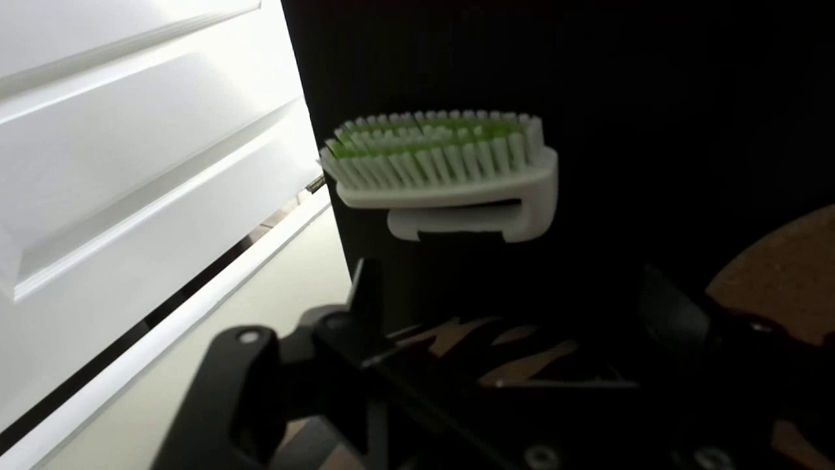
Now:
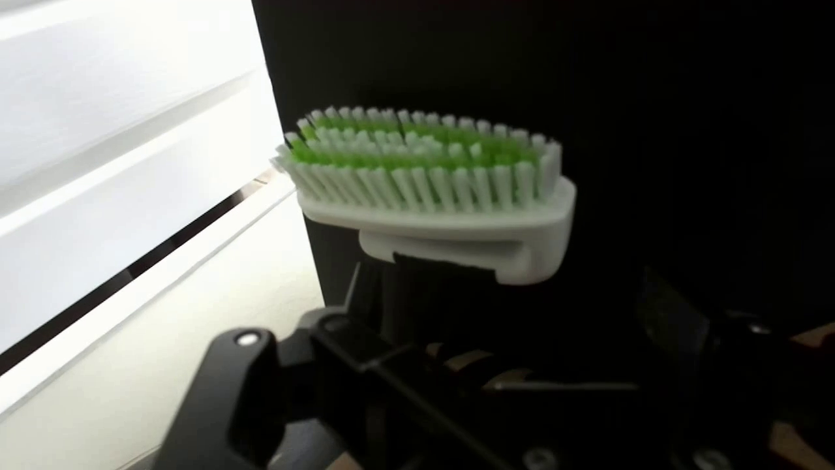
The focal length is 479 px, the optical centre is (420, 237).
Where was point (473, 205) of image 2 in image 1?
[480, 174]
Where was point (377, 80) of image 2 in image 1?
[395, 92]
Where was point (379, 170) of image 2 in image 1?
[406, 154]
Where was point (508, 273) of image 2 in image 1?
[512, 232]
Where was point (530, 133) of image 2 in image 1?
[517, 114]
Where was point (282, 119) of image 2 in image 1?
[317, 136]
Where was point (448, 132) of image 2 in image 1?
[455, 122]
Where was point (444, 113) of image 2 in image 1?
[450, 109]
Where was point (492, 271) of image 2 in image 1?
[499, 233]
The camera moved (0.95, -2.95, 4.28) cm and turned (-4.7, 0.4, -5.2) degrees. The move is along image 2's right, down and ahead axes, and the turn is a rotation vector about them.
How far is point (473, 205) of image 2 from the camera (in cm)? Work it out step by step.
Same point in image 1: (480, 174)
Lens distortion: small
With the camera's turn undone = (480, 174) rotated by (4.7, -0.4, 5.2) degrees = (485, 139)
Disparity in y = 139 - 205 = -66 px
Pixels from centre = 139 - 237 = -98 px
Depth = (focal length × move down - pixels from centre × move ahead) / disparity = (479 × (-2.95) - (-98) × 4.28) / (-66) = (-1413.05 - (-419.44)) / (-66) = -993.61 / (-66) = 15.1 cm
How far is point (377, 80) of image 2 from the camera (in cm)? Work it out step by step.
Same point in image 1: (395, 92)
Lens distortion: small
With the camera's turn undone = (395, 92) rotated by (4.7, -0.4, 5.2) degrees = (406, 46)
Disparity in y = 46 - 80 = -34 px
Pixels from centre = 46 - 237 = -191 px
Depth = (focal length × move down - pixels from centre × move ahead) / disparity = (479 × (-2.95) - (-191) × 4.28) / (-34) = (-1413.05 - (-817.48)) / (-34) = -595.57 / (-34) = 17.5 cm
